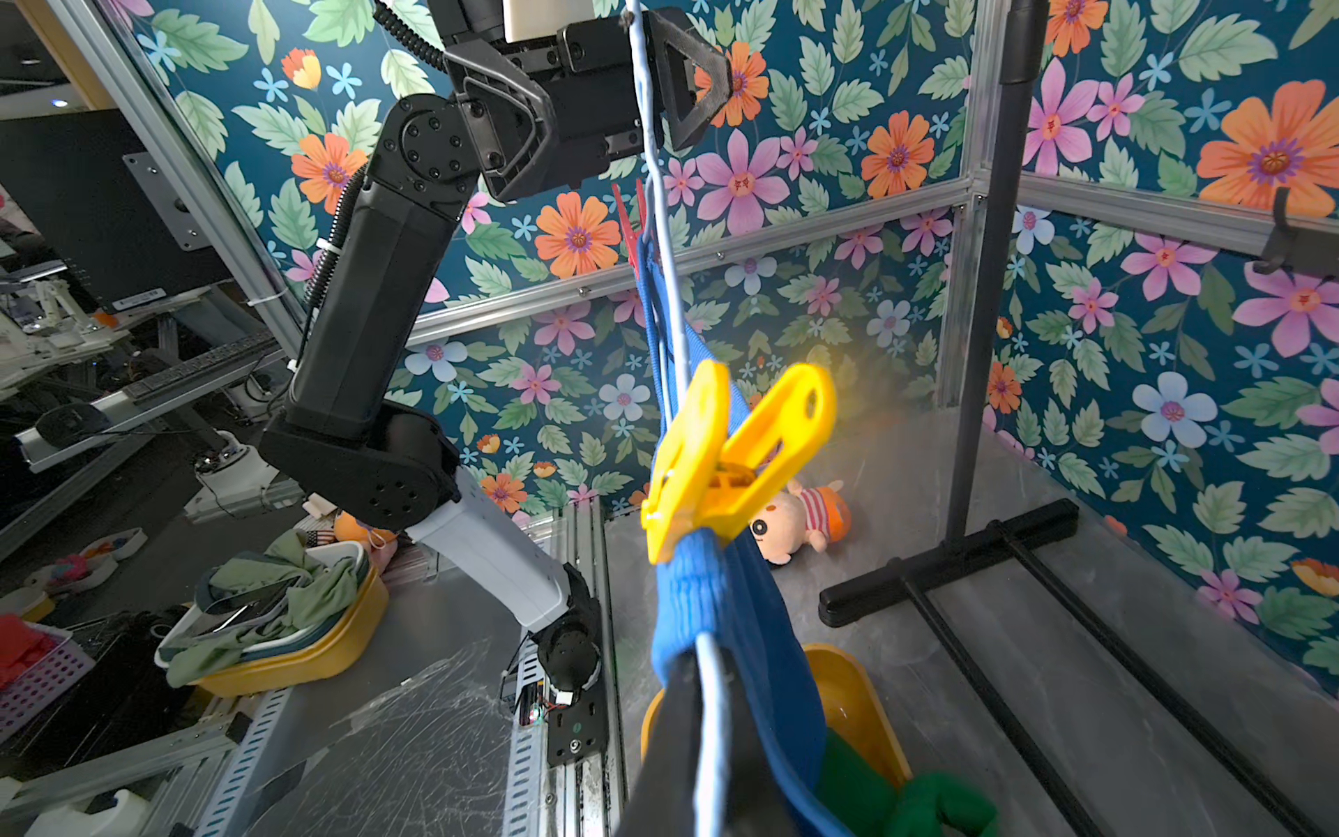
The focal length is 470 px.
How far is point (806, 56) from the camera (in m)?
0.623
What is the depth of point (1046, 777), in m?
0.450
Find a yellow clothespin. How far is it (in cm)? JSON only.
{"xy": [708, 483], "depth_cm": 10.2}
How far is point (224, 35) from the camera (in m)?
0.502
